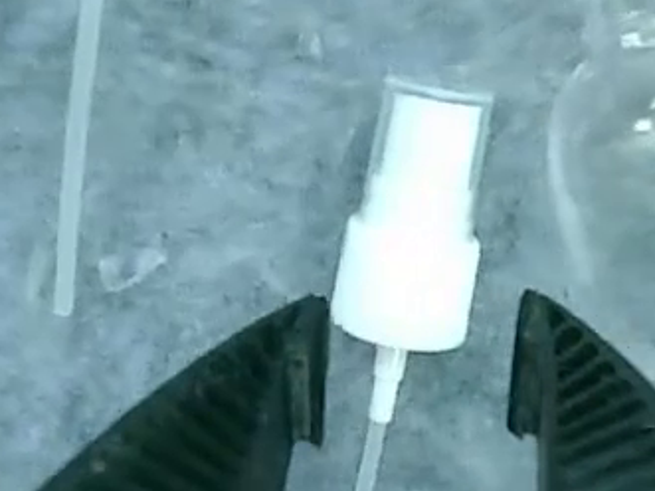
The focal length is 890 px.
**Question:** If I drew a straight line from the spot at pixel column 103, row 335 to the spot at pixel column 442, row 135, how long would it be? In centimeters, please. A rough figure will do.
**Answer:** 7 cm

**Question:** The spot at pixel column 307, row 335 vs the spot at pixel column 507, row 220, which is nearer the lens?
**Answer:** the spot at pixel column 307, row 335

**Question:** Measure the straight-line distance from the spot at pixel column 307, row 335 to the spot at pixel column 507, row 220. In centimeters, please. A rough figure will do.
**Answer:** 5 cm

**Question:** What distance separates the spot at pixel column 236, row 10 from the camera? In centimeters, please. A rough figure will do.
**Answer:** 15 cm

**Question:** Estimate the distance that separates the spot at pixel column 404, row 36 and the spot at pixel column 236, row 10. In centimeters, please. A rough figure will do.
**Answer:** 3 cm

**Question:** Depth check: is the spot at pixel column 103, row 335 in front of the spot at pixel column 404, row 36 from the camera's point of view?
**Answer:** nope

